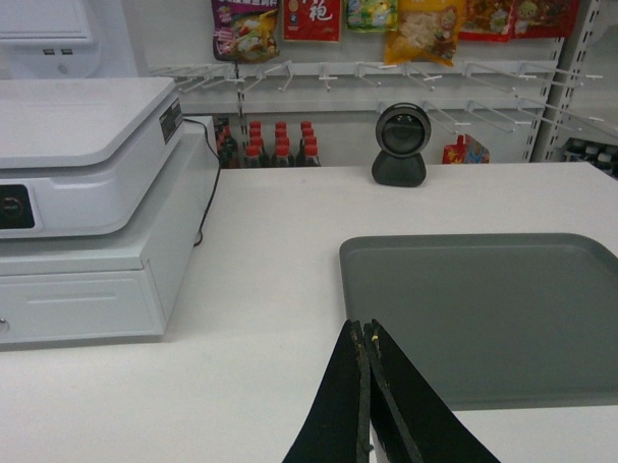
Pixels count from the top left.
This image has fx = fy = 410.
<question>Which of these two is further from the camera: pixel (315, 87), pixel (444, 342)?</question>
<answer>pixel (315, 87)</answer>
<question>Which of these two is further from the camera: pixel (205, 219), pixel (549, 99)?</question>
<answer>pixel (549, 99)</answer>
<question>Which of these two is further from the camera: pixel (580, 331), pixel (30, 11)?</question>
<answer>pixel (30, 11)</answer>
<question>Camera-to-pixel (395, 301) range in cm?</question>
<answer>45.1</answer>
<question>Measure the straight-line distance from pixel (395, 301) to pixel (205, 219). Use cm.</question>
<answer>32.0</answer>
